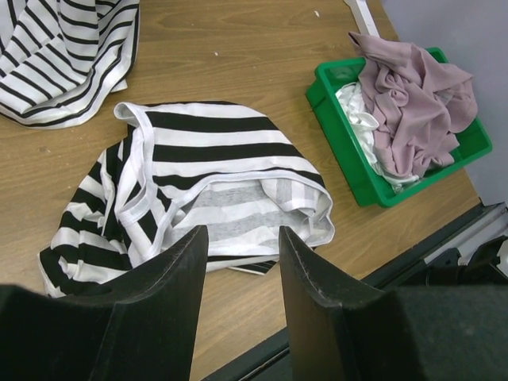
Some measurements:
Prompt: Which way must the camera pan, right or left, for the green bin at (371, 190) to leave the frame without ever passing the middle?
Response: Left.

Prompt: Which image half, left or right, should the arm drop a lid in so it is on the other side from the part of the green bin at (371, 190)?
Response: Left.

